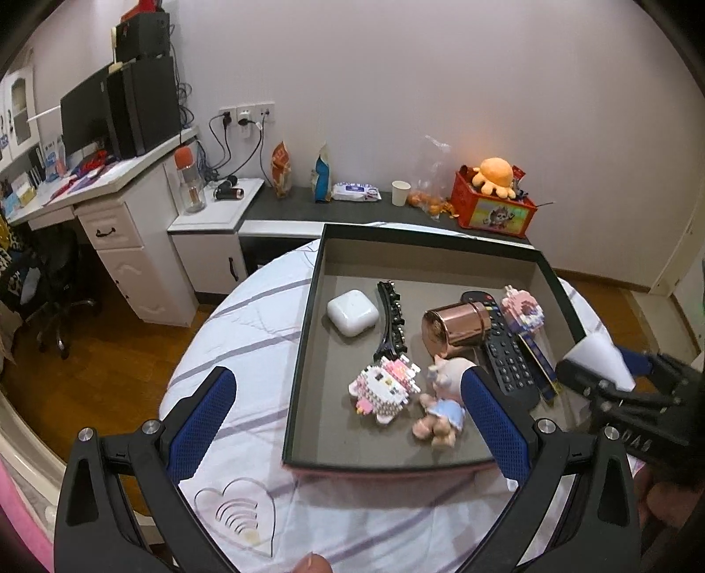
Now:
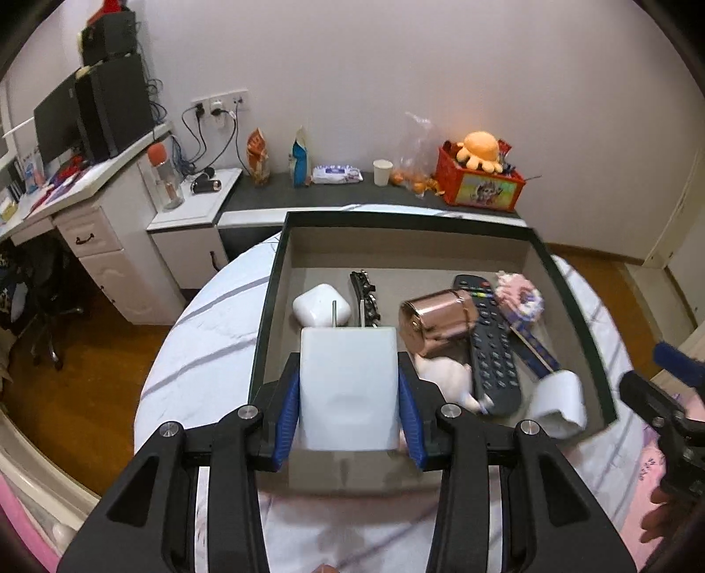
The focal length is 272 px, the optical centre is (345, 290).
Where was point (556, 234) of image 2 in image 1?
[566, 260]
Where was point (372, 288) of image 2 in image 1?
[398, 296]
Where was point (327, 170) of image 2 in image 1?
[347, 187]
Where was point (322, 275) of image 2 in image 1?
[351, 283]
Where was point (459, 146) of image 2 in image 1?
[475, 171]
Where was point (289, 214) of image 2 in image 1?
[326, 226]
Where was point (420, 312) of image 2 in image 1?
[443, 319]
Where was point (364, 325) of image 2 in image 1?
[391, 329]
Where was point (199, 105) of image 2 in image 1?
[227, 113]
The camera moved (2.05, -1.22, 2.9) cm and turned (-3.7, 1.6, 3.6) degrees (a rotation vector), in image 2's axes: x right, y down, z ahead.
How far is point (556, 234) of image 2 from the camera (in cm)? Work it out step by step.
In image 1: (566, 260)
Lens distortion: too large to triangulate
Estimated depth: about 132.4 cm
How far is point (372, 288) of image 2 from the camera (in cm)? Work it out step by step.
In image 1: (398, 296)
Lens distortion: small
Corrected for the turn = (398, 296) rotated by (3.7, -1.6, -3.6) degrees = (390, 275)
Parallax in x = 390 - 372 = 18 px
Pixels from centre = 390 - 345 = 45 px
Depth = (focal length * move right - pixels from centre * move ahead) / parallax = (272 * 2.05 - 45 * 2.9) / 18 = (557.6 - 130.5) / 18 = 427.1 / 18 = 23.7 cm
